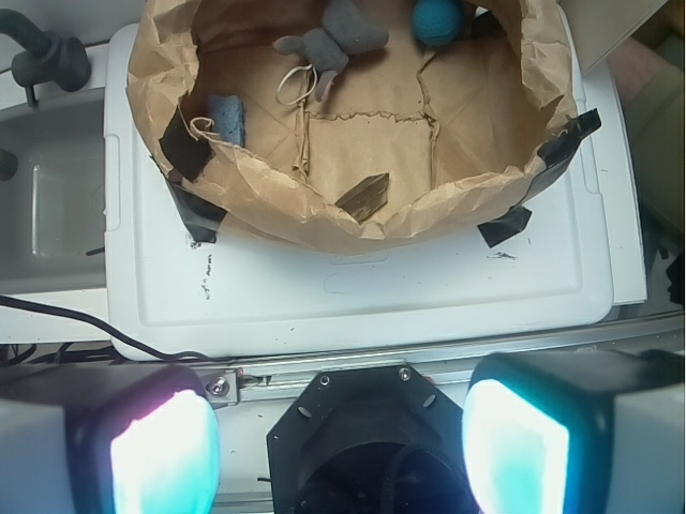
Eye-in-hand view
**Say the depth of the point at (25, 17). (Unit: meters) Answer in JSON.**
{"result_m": 0.242}

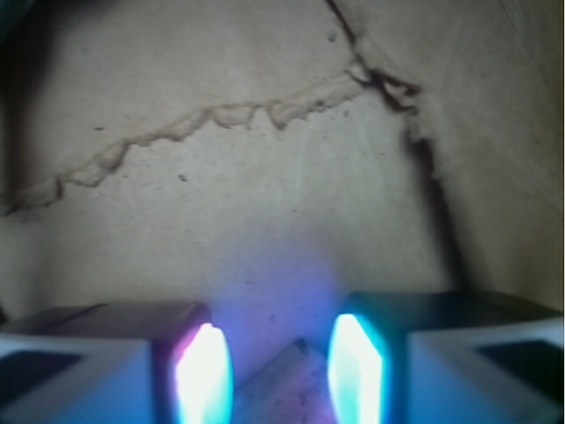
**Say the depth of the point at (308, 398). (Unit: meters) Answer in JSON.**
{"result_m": 0.065}

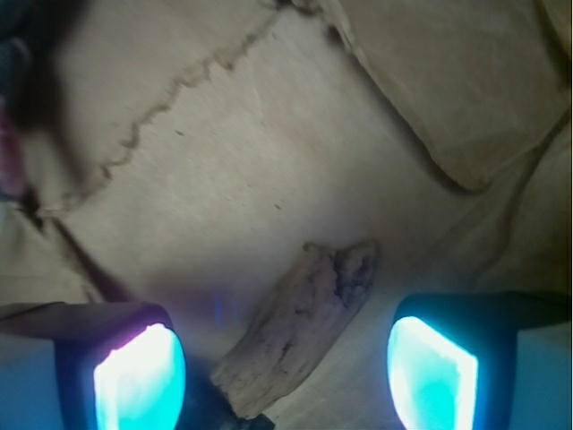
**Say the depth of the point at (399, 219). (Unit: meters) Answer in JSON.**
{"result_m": 0.090}

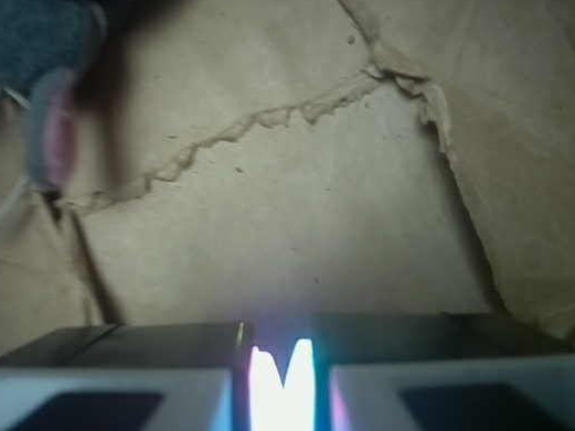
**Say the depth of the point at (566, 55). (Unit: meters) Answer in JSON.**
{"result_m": 0.101}

